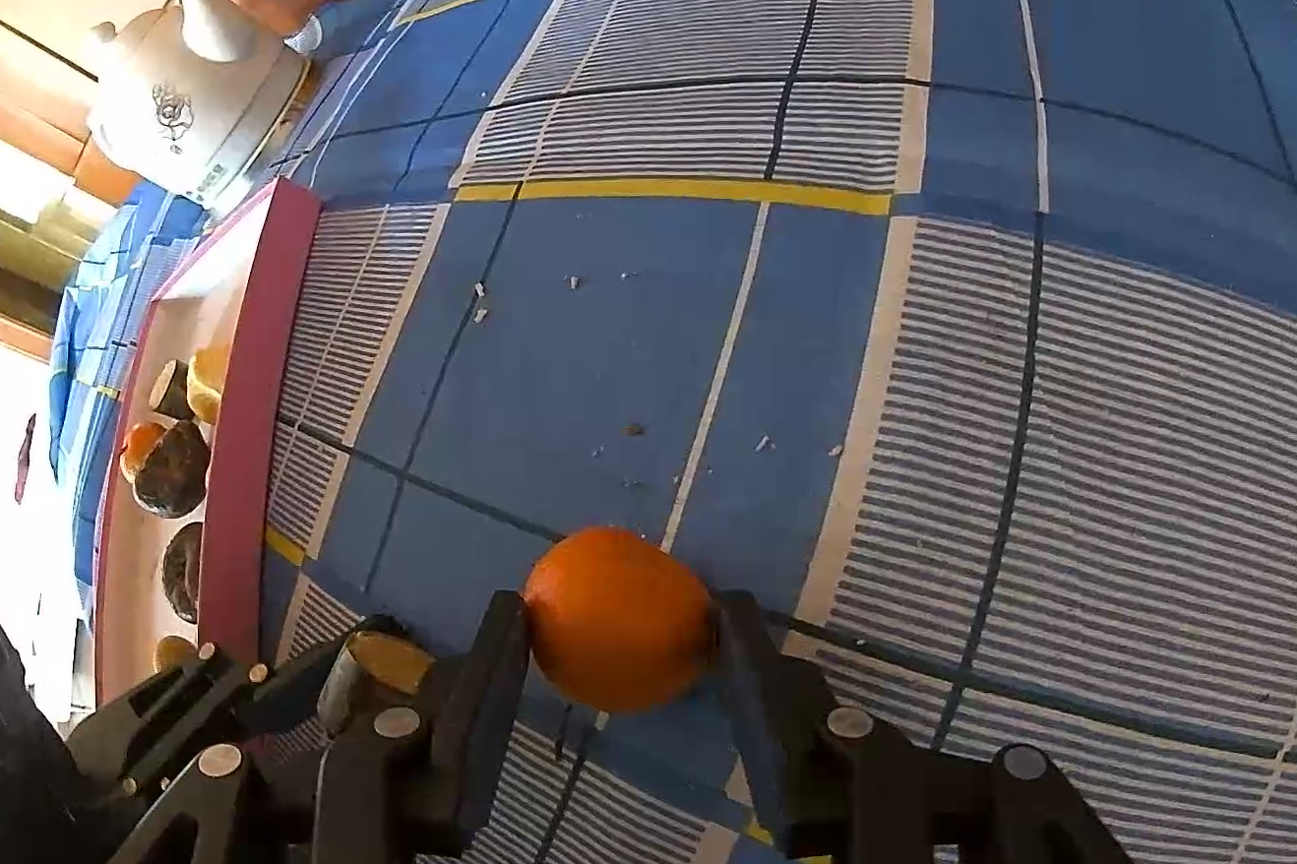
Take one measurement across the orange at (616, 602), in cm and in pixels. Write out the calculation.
True size ≈ 3.9 cm
Endpoints: (603, 526), (636, 708)
Size in pixels = √((636 − 603)² + (708 − 526)²) = 185 px
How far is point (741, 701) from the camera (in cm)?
9.2
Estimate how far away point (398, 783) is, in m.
0.066
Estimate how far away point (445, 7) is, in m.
0.299
